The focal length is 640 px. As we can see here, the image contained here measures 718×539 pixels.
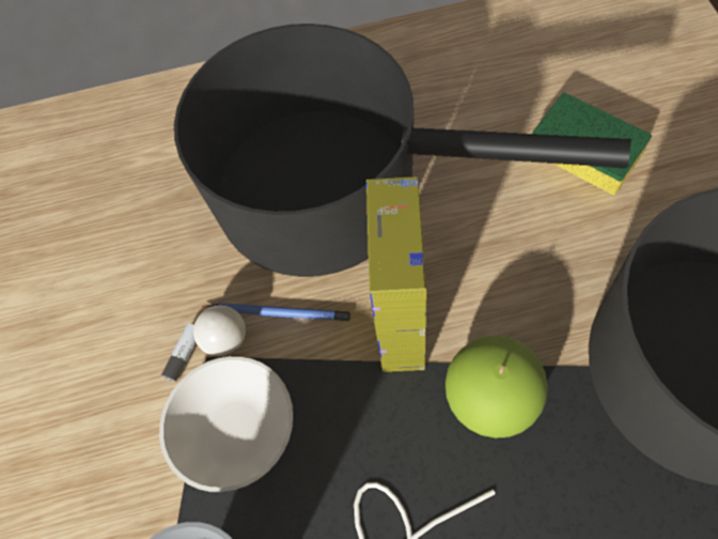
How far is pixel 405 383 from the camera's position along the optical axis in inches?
21.28

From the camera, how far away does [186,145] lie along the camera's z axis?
554 millimetres

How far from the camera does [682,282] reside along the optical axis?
21.83 inches

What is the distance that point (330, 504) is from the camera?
1.650 feet

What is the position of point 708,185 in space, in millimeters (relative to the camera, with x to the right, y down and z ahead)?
(332, -80, 601)

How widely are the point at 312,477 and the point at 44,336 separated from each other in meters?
0.279

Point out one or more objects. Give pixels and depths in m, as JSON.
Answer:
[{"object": "pen", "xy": [286, 311], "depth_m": 0.571}, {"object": "ball", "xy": [219, 330], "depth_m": 0.532}, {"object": "battery", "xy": [180, 354], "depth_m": 0.556}]

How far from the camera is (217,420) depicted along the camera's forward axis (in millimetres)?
536

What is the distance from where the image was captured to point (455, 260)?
0.589m

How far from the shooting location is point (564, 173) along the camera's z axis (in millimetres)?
620

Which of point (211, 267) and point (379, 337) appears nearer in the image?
point (379, 337)

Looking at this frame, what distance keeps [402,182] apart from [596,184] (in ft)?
0.863

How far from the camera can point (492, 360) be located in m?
0.470

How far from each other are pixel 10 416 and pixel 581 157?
514 millimetres

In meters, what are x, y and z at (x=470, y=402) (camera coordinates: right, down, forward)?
(0.082, 0.097, 0.468)

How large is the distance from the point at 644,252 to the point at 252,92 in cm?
38.8

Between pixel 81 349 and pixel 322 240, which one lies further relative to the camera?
pixel 81 349

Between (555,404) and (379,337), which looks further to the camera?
(555,404)
